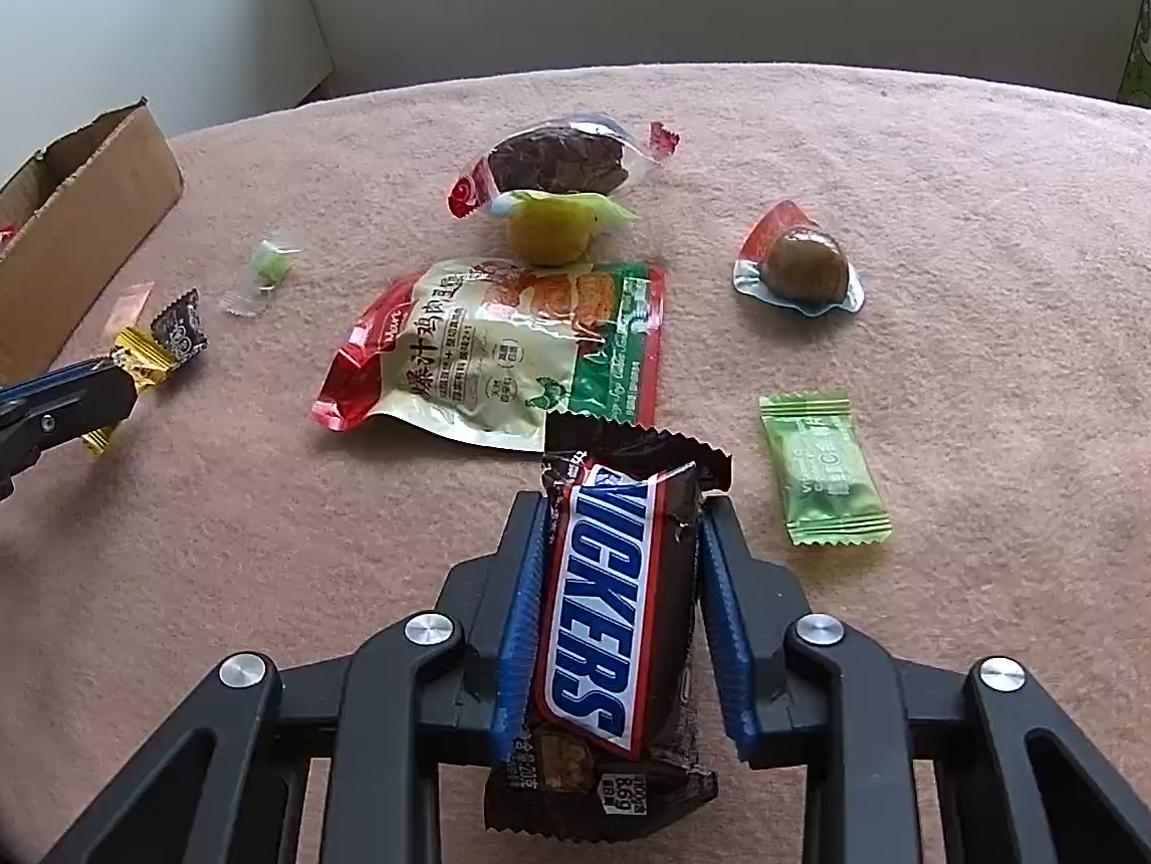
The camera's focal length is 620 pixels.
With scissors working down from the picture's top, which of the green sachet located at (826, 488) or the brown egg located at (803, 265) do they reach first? the brown egg
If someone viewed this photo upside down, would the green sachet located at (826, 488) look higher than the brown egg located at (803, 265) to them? yes
